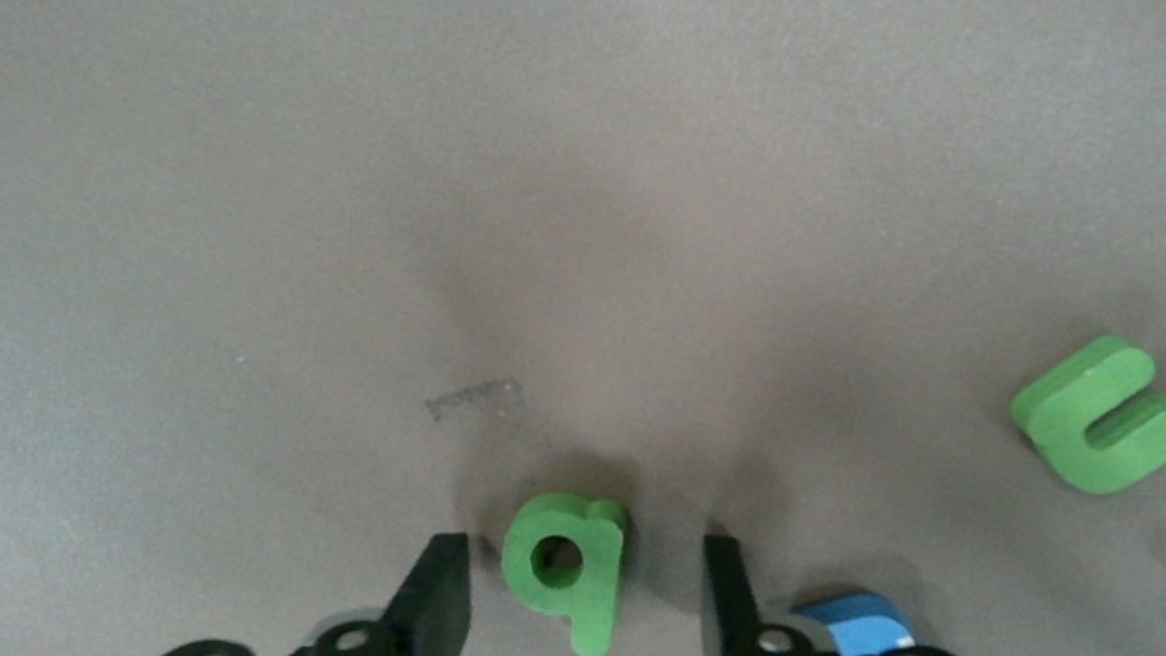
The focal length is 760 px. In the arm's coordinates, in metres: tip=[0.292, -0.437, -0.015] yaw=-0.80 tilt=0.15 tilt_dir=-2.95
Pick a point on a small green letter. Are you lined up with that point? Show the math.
Small green letter: at (565, 540)
Going straight down, the gripper lands at: (581, 605)
Error right in the picture ~ -0.002 m
Error up in the picture ~ 0.018 m
Picture right, in the arm's axes = (cos(yaw), sin(yaw)) = (cos(-0.80), sin(-0.80)) = (0.697, -0.717)
Picture up, in the arm's axes = (-sin(yaw), cos(yaw)) = (0.717, 0.697)
Move = error right * picture right + error up * picture up = -0.002 * (0.697, -0.717) + 0.018 * (0.717, 0.697) = (0.012, 0.014) m
Goal = tip + move = (0.292, -0.437) + (0.012, 0.014) = (0.304, -0.423) m
Distance to move = sqrt(0.012**2 + 0.014**2) = 0.018 m
Lined up (within 0.02 m)? 0.018 < 0.02, so yes
